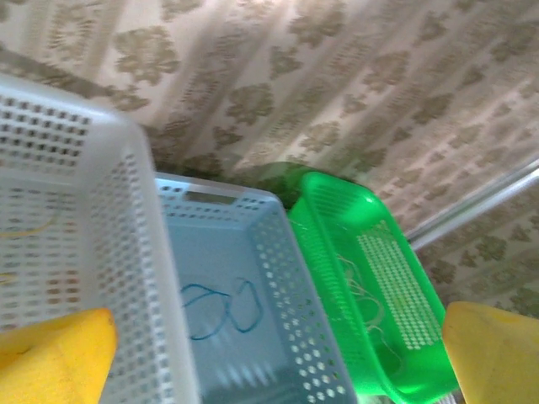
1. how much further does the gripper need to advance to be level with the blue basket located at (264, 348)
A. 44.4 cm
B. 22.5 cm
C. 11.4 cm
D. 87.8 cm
B
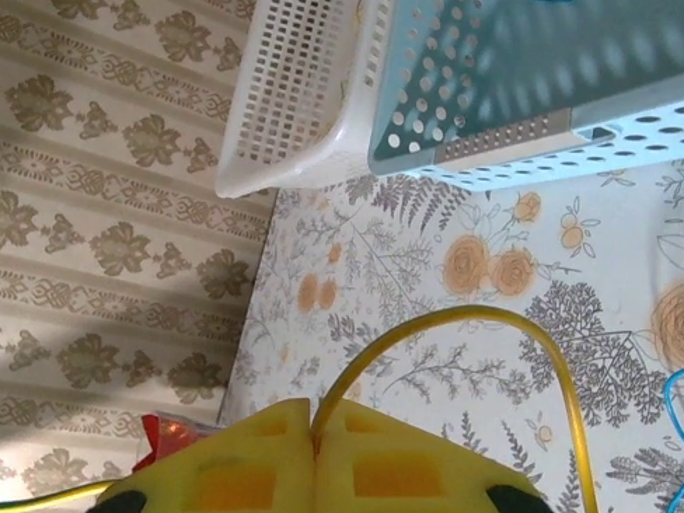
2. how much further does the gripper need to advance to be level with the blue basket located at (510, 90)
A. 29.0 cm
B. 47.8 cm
A
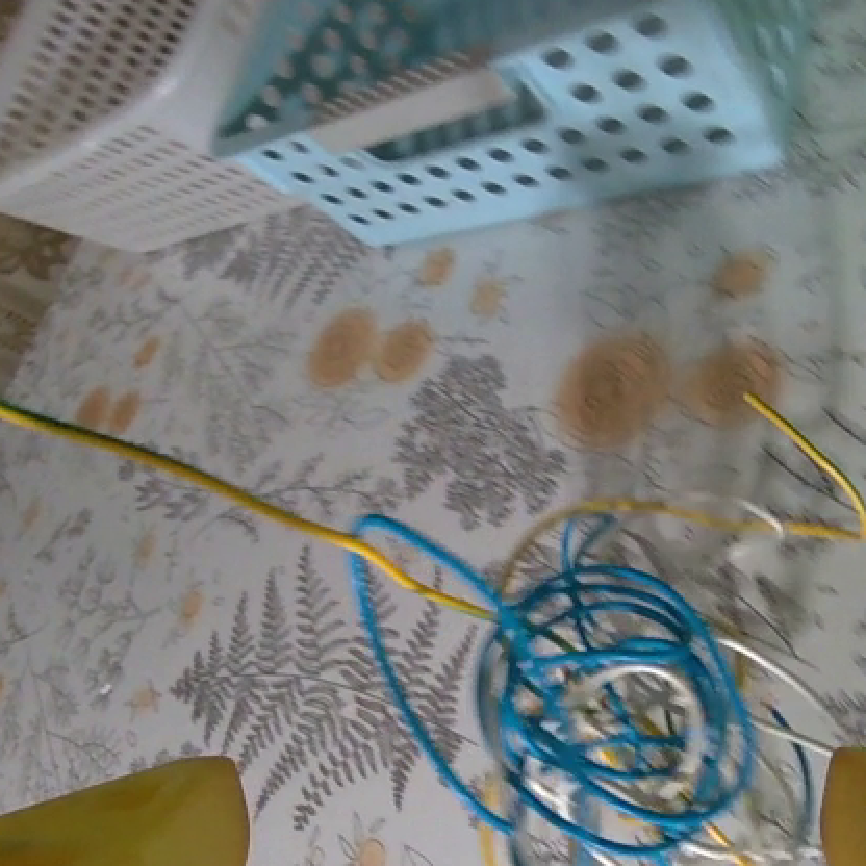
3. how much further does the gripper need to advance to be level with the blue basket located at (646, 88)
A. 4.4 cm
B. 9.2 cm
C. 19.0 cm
C
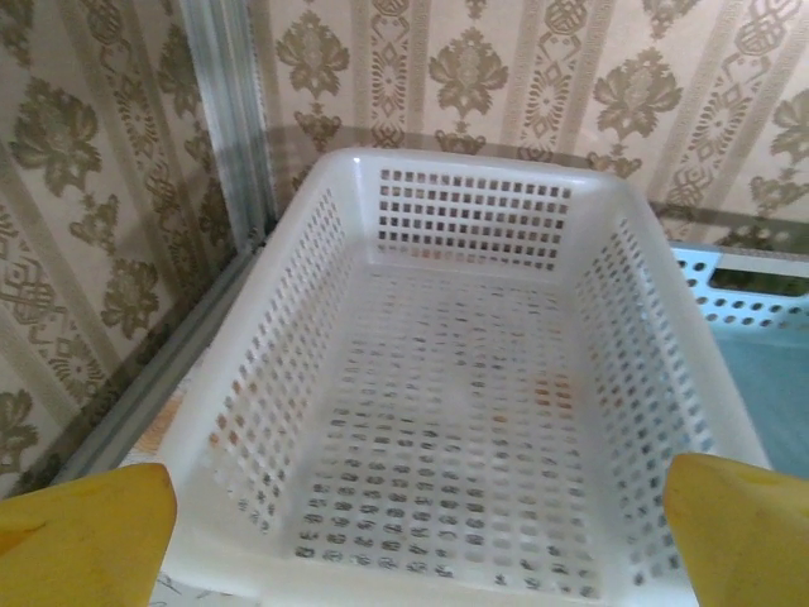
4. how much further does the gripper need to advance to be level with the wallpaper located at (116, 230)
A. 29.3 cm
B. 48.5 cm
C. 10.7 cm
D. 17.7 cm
A
